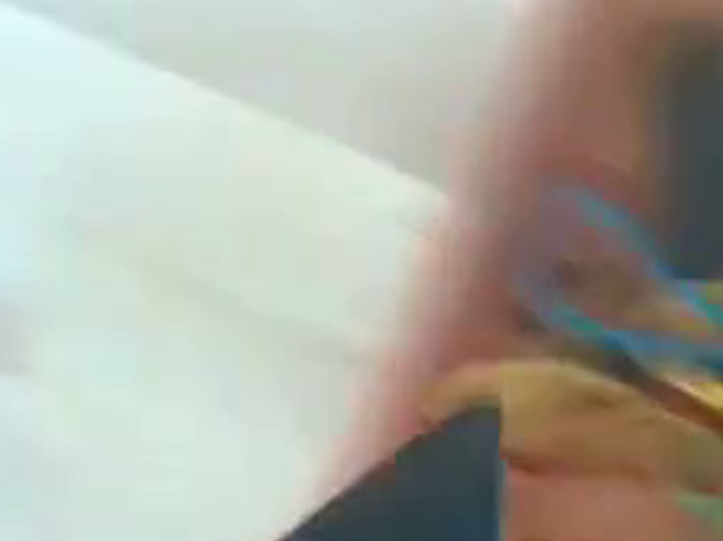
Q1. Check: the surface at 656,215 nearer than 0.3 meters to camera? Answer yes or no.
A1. yes

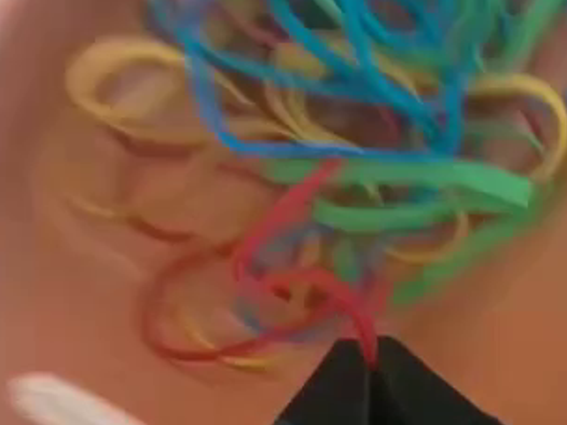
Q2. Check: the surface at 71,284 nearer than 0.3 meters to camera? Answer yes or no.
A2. yes

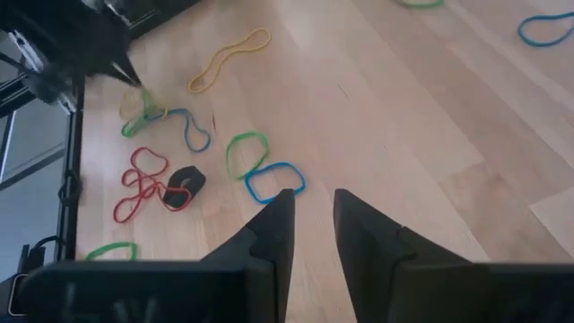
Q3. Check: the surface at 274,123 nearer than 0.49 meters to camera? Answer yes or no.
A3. yes

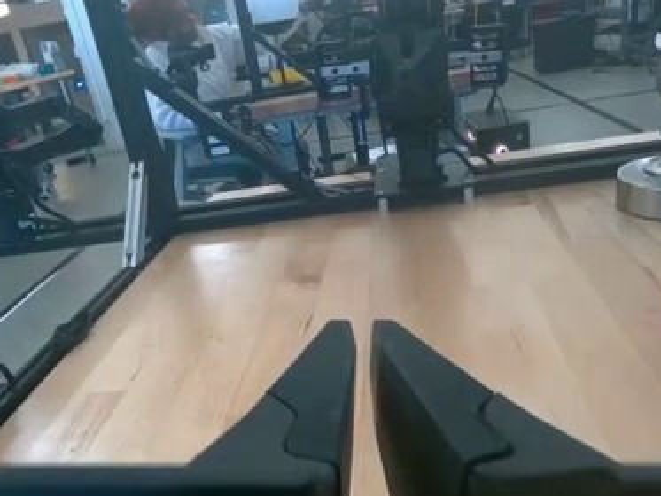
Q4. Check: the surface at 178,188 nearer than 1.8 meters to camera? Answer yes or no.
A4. yes

